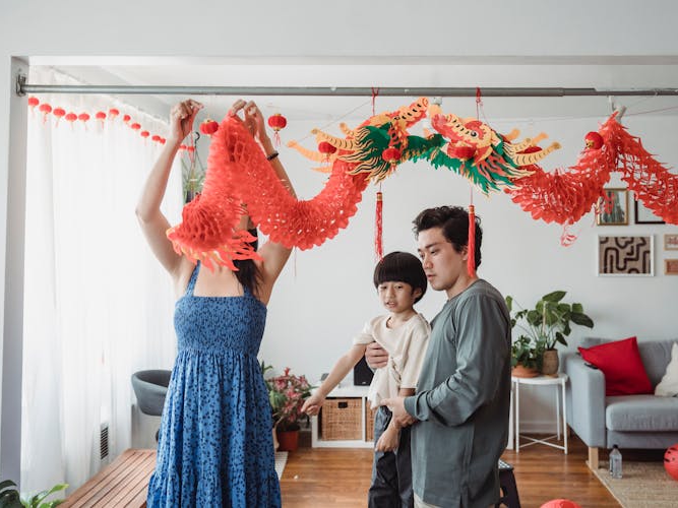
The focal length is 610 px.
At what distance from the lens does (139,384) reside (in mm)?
3651

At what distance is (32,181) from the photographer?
2929 millimetres

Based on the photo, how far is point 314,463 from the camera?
14.4 ft

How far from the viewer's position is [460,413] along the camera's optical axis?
1.66m

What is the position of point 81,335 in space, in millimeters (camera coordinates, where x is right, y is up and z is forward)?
(-1424, -453, 3345)

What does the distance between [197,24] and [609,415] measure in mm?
3774

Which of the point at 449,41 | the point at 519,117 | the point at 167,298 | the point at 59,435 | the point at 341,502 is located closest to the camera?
the point at 449,41

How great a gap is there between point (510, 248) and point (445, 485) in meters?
3.92

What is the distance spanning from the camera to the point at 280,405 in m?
4.65

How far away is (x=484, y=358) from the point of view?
64.4 inches

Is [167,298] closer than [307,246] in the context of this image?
No

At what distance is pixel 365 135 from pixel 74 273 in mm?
2169

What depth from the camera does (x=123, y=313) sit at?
3.78 m

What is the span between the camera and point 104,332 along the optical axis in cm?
357

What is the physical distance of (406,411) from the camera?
180 cm

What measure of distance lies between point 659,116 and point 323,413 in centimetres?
378

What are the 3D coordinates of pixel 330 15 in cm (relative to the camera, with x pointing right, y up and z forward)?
(-3, 79, 201)

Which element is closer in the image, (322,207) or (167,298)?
(322,207)

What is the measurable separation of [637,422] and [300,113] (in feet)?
11.2

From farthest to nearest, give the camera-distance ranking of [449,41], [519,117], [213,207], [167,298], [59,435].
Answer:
1. [519,117]
2. [167,298]
3. [59,435]
4. [449,41]
5. [213,207]

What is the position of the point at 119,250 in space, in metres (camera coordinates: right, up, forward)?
(-1.35, 0.02, 3.73)

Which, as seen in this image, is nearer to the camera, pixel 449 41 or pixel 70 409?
pixel 449 41

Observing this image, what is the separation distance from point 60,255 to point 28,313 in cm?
38
